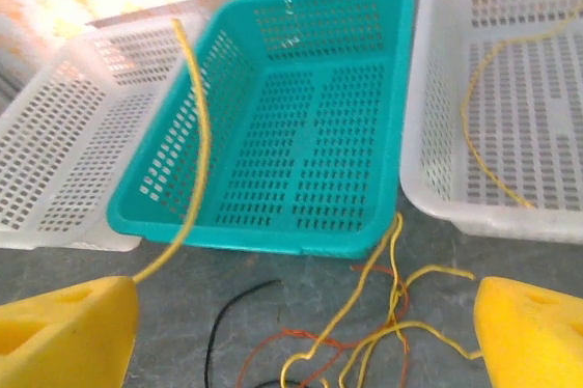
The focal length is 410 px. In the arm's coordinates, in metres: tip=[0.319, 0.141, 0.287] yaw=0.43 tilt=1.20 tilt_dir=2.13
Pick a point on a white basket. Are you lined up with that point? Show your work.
White basket: at (552, 106)
Going straight down, the gripper lands: below the picture
Offset right in the picture ≈ 0.179 m
Offset up in the picture ≈ 0.268 m
Picture right, in the arm's axes = (cos(yaw), sin(yaw)) = (cos(0.43), sin(0.43)) = (0.909, 0.417)
Picture up, in the arm's axes = (-sin(yaw), cos(yaw)) = (-0.417, 0.909)
Move = offset right * picture right + offset up * picture up = 0.179 * (0.909, 0.417) + 0.268 * (-0.417, 0.909) = (0.051, 0.318) m
Target = tip + move = (0.319, 0.141) + (0.051, 0.318) = (0.370, 0.459) m
Length of the move = sqrt(0.051^2 + 0.318^2) = 0.322 m
Lined up (within 0.02 m)? 0.322 >= 0.02, so no
